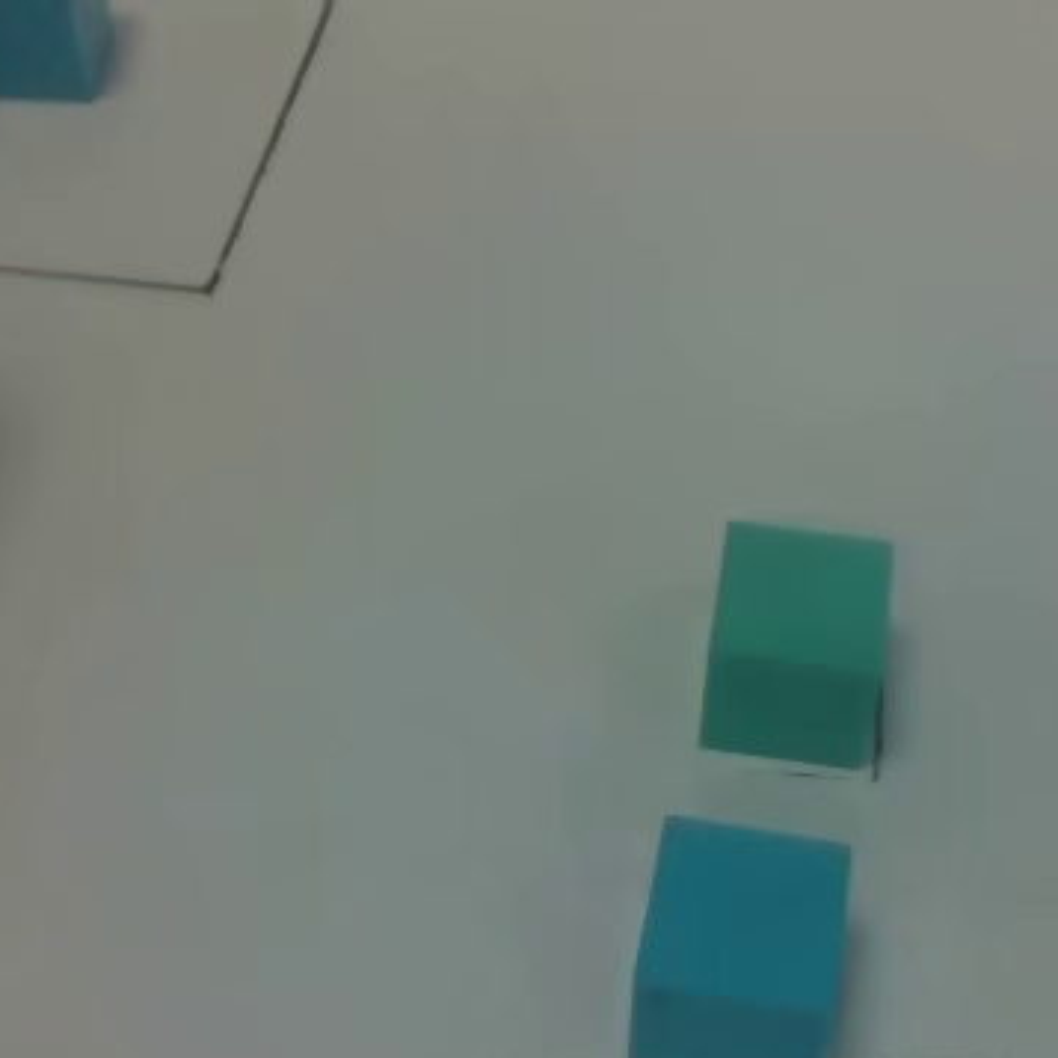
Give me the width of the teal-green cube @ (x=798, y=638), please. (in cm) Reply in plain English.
The physical width of the teal-green cube @ (x=798, y=638) comes out to 4.0 centimetres.

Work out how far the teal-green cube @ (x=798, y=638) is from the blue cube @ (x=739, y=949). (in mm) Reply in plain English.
The real-world distance between the teal-green cube @ (x=798, y=638) and the blue cube @ (x=739, y=949) is approximately 84 millimetres.

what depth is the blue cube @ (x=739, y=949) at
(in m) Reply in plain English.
Seen from the camera, the blue cube @ (x=739, y=949) lies at a depth of 0.364 metres.

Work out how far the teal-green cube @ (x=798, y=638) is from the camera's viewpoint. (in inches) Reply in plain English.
The teal-green cube @ (x=798, y=638) lies at roughly 16.3 inches from the camera.

